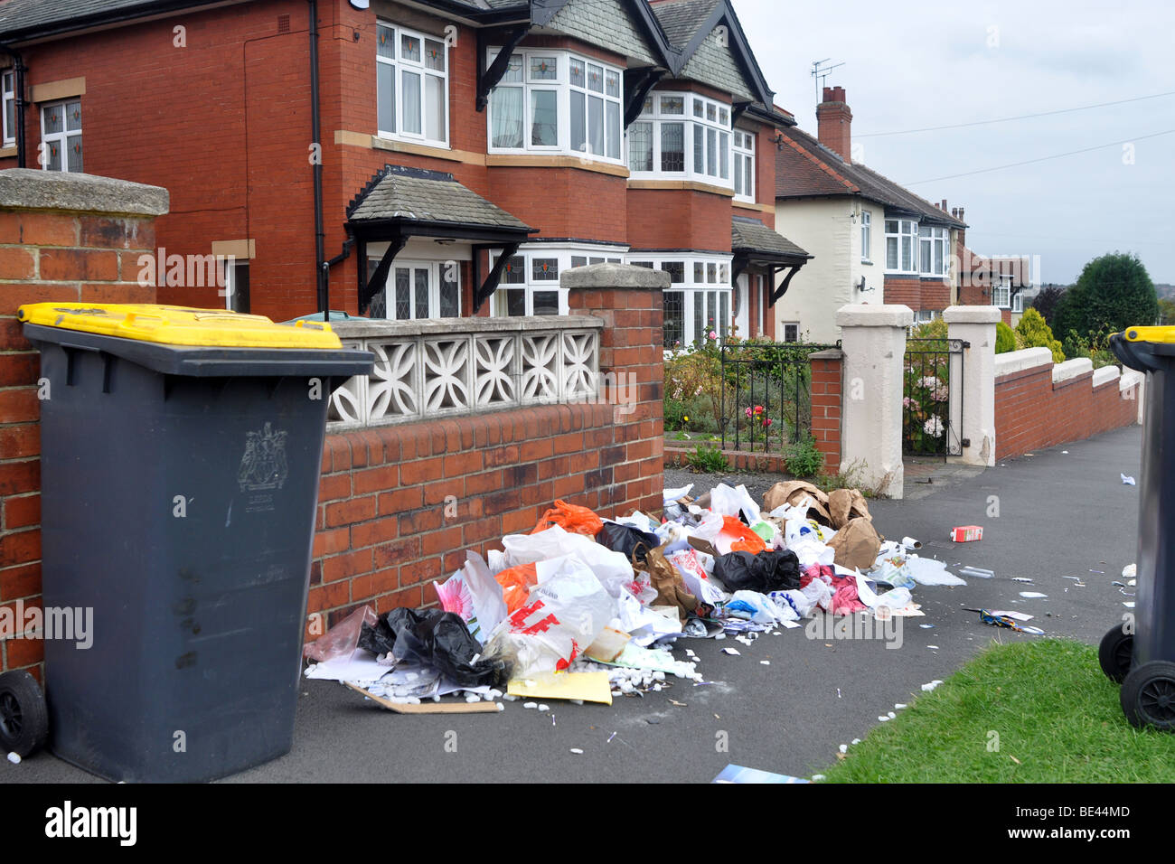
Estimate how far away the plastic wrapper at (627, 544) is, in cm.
608.2
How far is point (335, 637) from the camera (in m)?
4.863
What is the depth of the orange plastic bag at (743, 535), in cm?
675.4
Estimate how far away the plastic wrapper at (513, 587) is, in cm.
530.5
